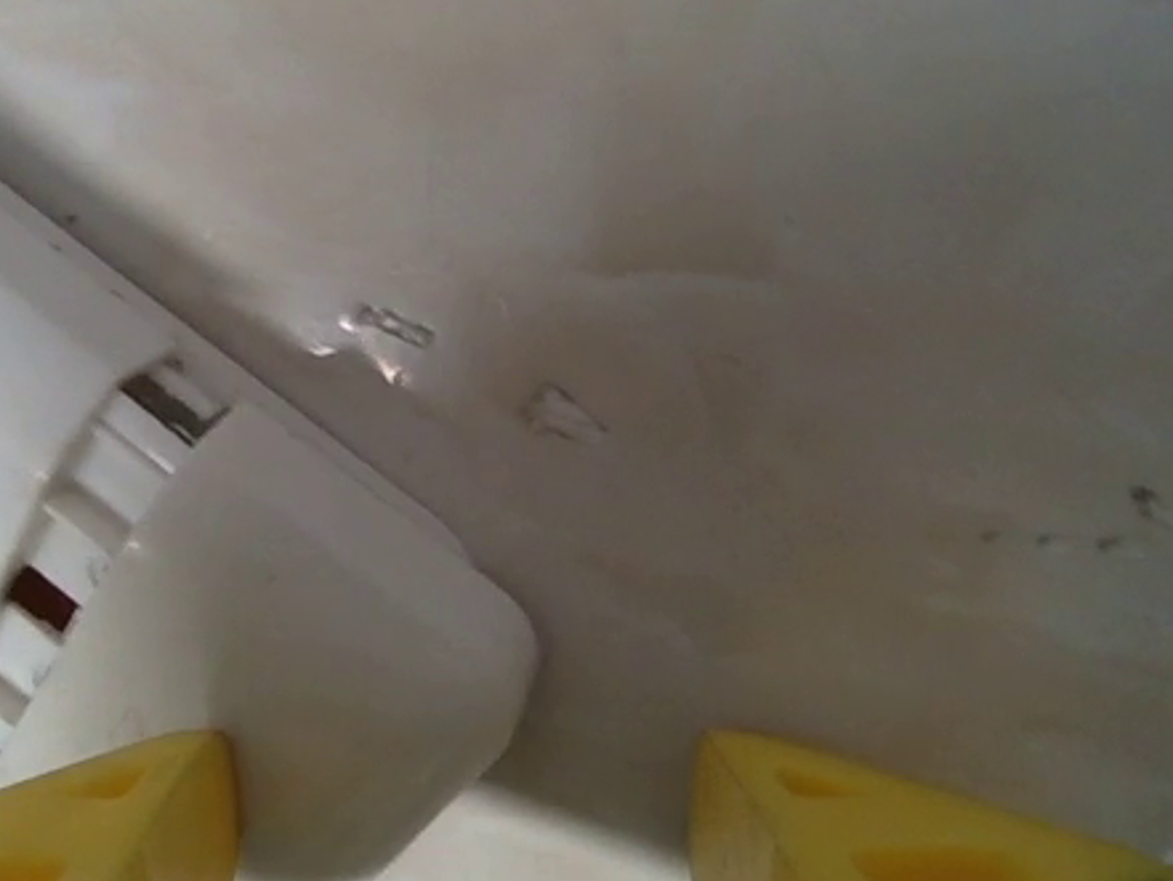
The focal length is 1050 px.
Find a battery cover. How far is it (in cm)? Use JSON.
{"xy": [325, 642], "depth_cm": 8.6}
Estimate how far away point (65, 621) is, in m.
0.10
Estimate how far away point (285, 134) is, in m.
0.09
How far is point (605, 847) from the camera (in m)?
0.10
